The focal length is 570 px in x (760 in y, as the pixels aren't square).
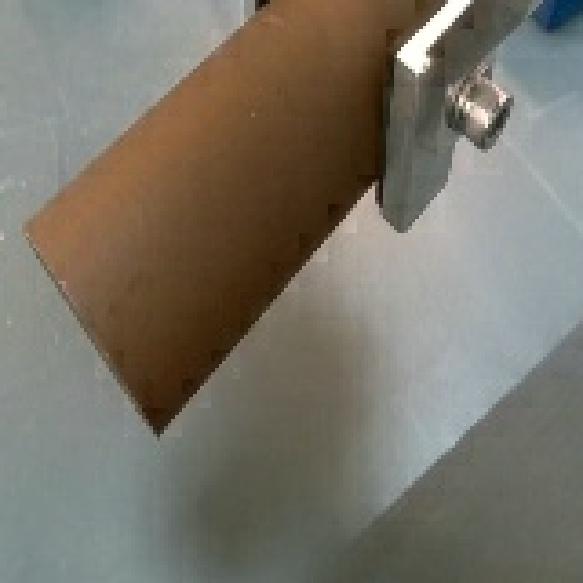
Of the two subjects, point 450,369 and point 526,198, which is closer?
point 450,369

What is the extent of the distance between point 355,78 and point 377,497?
11.3 cm

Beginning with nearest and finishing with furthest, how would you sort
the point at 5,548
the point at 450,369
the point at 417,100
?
the point at 417,100, the point at 5,548, the point at 450,369

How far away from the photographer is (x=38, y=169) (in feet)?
0.800

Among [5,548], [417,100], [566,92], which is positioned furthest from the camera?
[566,92]

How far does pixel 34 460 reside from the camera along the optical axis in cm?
19.6

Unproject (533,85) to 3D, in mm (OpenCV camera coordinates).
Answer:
(116, -74, 260)

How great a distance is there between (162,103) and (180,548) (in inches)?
4.51

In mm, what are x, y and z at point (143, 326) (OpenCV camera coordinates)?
(-25, 4, 99)

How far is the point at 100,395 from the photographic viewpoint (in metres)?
0.204

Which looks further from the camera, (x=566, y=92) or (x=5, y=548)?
(x=566, y=92)

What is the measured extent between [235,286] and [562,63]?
0.230 metres

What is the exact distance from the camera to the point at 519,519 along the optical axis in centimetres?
14.8

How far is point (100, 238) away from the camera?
99 mm

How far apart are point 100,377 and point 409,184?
0.135 metres

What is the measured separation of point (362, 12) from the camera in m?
0.116

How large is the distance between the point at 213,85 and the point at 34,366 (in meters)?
0.135

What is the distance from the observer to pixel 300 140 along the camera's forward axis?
109 mm

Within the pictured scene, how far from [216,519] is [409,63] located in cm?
13.1

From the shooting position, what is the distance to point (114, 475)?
0.194 metres

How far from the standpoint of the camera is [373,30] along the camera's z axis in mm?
115

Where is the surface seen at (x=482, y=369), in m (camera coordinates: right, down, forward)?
(0.070, 0.021, 0.206)

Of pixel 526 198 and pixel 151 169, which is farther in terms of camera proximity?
pixel 526 198
